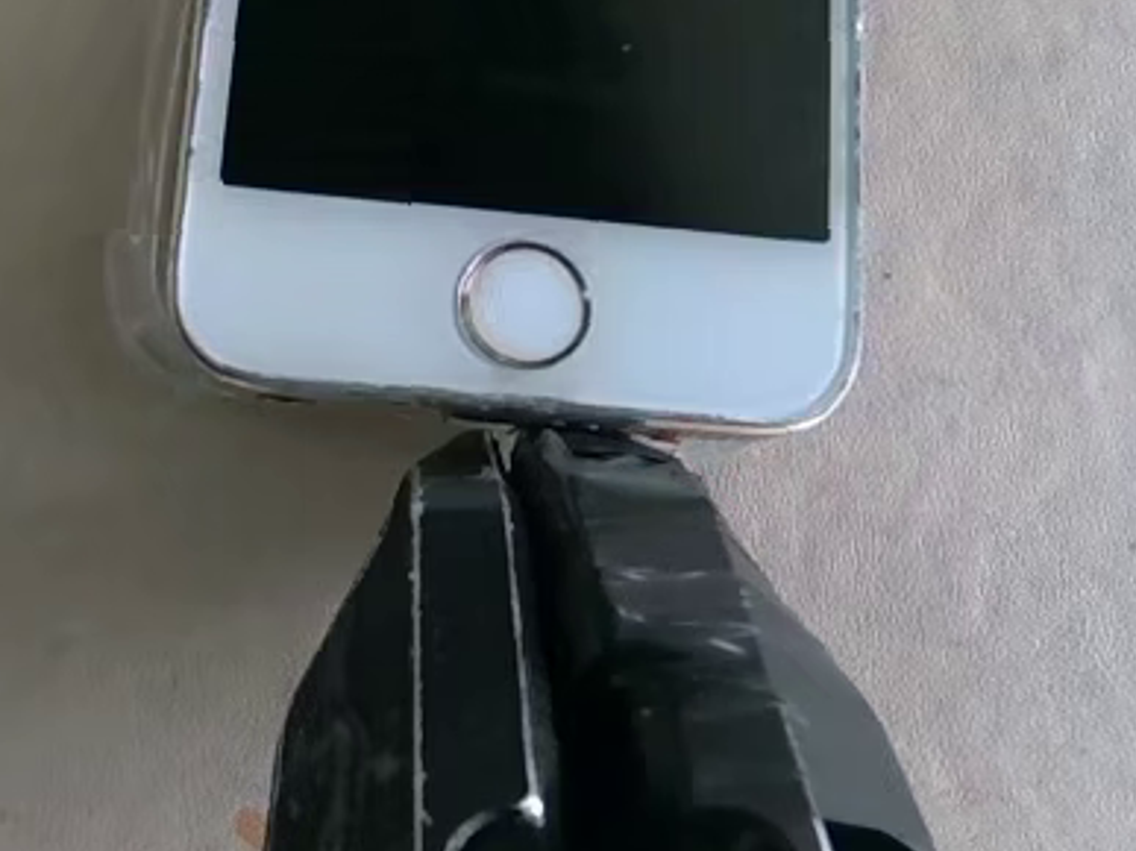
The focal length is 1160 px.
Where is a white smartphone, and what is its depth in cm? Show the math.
Position in the image: (523, 104)
Endpoints: (197, 41), (858, 49)
Span in pixels = sqrt((858 - 197)^2 + (49 - 41)^2) = 661 px
Real span: about 5.5 cm
Distance = focal length * real span / span in pixels = 1160 * 5.5 / 661 = 9.7 cm
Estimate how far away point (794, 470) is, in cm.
10.7
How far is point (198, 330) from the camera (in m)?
0.086
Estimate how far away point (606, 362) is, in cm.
9.1
